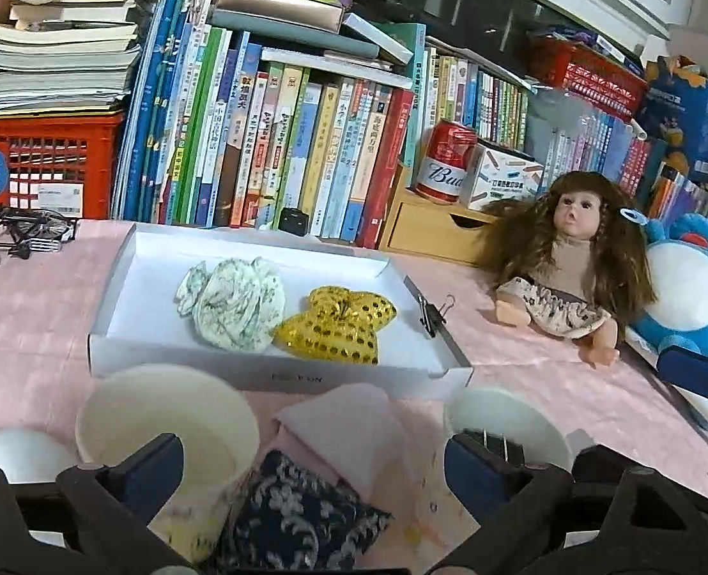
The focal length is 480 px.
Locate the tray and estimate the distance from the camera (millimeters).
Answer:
[116, 299], 377 millimeters

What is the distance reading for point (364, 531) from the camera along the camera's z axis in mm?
222

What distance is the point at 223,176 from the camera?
0.60 m

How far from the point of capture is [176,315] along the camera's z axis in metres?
0.39

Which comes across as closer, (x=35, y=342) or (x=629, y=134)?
(x=35, y=342)

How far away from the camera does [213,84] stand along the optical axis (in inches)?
20.87

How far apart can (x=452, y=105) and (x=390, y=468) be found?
0.56 m

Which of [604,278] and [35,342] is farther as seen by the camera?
[604,278]

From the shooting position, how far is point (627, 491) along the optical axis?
0.08 metres

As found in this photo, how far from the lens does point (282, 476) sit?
0.23m

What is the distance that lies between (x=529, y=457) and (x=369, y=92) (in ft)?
1.68

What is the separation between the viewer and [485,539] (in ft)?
0.22

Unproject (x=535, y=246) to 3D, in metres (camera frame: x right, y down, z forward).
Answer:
(0.235, -0.056, 0.587)

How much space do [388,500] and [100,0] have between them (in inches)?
22.92

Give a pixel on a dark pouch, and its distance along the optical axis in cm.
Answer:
(305, 513), 21.9 cm

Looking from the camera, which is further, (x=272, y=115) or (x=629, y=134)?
(x=629, y=134)

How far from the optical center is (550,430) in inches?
9.69

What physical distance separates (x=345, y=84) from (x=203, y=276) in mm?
354

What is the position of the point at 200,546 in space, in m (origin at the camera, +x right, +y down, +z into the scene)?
(-0.066, 0.113, 0.179)
